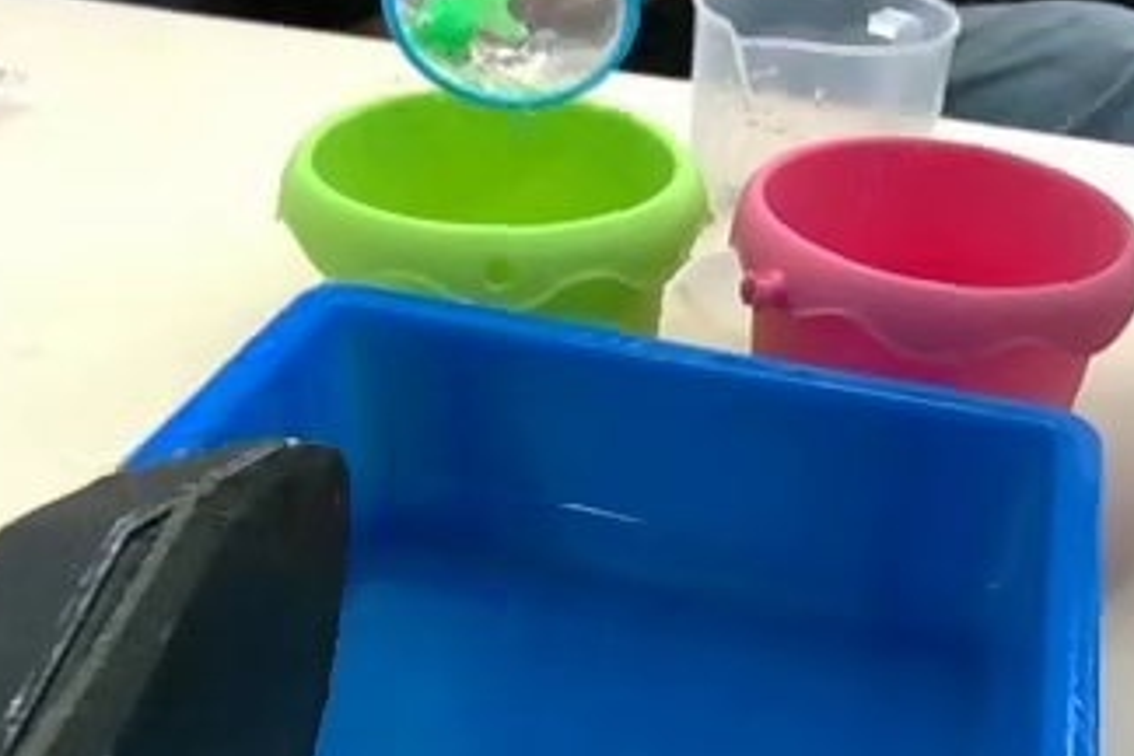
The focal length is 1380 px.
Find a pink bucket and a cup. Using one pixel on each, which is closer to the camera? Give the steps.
Pink bucket: pixel (1023, 299), depth ≈ 33.7 cm
Cup: pixel (533, 183), depth ≈ 41.5 cm
Depths: 33.7 < 41.5
Closer to the camera: pink bucket
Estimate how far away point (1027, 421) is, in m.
0.308
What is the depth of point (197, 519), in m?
0.073
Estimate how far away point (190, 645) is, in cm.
6.7
